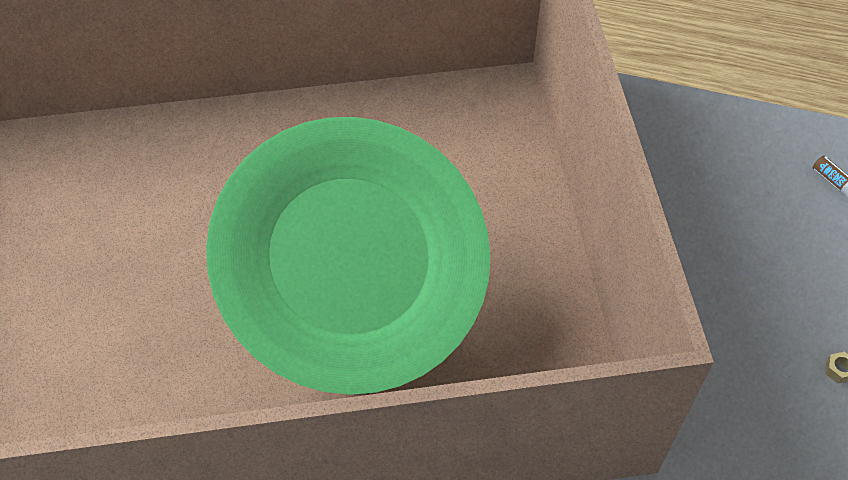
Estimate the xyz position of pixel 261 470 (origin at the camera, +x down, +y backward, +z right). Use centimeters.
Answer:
(13.7, -61.7, -9.7)

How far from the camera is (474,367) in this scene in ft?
2.515

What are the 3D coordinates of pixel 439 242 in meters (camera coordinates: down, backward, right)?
(0.002, -0.718, 0.011)

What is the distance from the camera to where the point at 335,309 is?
0.698 meters

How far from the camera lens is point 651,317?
26.14 inches

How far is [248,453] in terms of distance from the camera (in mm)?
594

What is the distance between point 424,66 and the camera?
0.920 metres

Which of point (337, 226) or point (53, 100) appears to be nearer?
point (337, 226)

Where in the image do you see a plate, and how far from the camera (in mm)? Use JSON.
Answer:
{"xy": [348, 255], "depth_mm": 709}

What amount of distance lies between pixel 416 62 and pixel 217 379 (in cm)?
33.4

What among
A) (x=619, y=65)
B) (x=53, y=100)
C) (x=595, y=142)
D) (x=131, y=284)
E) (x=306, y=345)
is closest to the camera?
(x=306, y=345)

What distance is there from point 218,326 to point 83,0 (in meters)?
0.274

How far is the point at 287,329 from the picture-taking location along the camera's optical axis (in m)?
0.684

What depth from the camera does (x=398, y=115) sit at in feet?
2.957

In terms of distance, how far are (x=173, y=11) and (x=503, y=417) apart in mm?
437

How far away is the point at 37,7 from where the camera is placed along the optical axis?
0.802 m

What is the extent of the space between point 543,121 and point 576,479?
32.5cm
